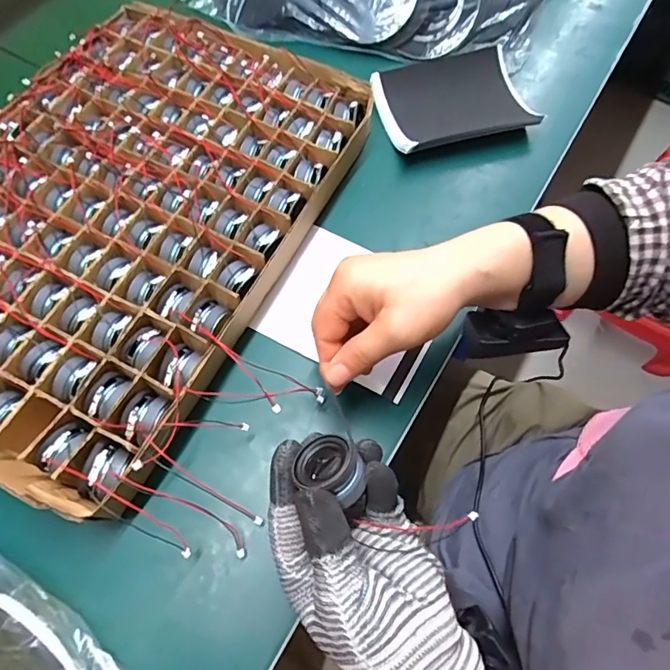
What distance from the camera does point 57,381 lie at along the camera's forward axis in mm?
329

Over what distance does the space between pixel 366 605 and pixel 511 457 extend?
0.847 ft

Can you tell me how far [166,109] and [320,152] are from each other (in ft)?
0.48

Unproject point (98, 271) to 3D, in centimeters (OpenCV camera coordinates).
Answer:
(-17.8, -4.8, 36.4)

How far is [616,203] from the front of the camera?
0.987 feet

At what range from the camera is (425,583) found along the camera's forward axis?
0.26 meters

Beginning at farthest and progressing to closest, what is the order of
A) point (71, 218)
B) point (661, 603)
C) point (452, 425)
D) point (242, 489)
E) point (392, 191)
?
point (452, 425)
point (392, 191)
point (71, 218)
point (242, 489)
point (661, 603)

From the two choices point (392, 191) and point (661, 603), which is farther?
point (392, 191)

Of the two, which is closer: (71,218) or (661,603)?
(661,603)

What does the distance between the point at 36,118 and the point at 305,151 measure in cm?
23.6

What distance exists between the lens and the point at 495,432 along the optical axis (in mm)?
481

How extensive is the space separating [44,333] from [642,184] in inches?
16.12

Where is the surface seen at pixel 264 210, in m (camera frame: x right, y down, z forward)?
(-0.057, -0.100, 0.386)

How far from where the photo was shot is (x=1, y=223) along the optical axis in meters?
0.38

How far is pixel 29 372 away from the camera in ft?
1.09

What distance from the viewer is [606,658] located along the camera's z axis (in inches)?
8.99

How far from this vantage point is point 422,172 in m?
0.46

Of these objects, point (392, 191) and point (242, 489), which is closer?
point (242, 489)

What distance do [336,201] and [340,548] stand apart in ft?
0.99

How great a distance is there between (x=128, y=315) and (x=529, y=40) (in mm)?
512

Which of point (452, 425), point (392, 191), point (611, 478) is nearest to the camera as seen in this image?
point (611, 478)

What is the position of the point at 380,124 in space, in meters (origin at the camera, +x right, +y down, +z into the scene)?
(0.046, -0.212, 0.486)

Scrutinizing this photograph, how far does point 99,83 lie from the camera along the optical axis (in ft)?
1.45
